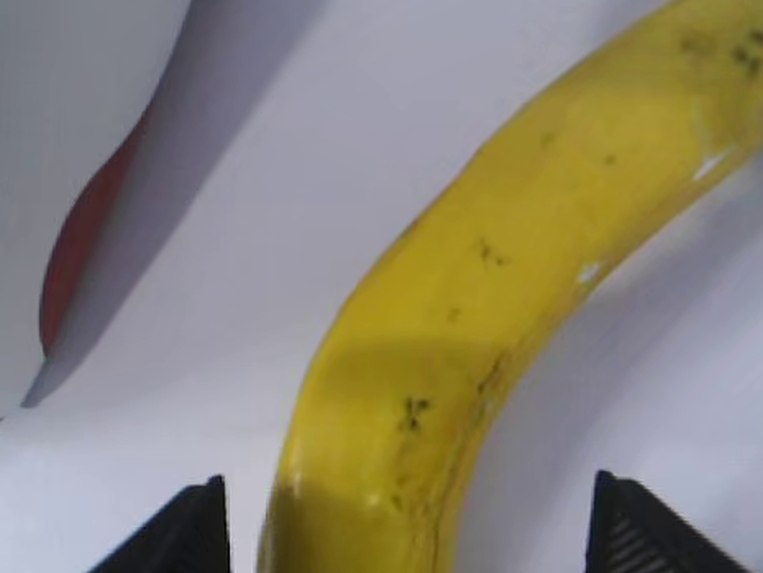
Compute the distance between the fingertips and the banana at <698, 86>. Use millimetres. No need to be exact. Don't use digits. Ninety millimetres.
